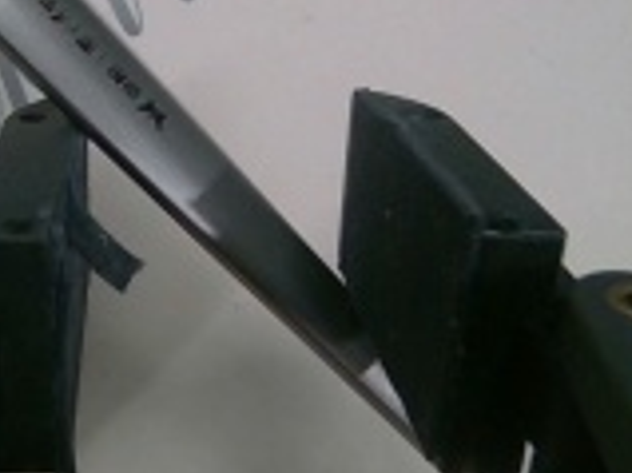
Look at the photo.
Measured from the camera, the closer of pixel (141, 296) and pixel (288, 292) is pixel (288, 292).
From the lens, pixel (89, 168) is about 4.7 inches away.
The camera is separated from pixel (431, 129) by 3.6 inches.
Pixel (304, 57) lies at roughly 5.8 inches from the camera.
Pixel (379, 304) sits 3.8 inches from the camera.
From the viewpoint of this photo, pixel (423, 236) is 3.4 inches away.
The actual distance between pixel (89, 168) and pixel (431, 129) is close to 2.0 inches.
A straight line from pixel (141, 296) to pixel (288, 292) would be 1.3 inches long.
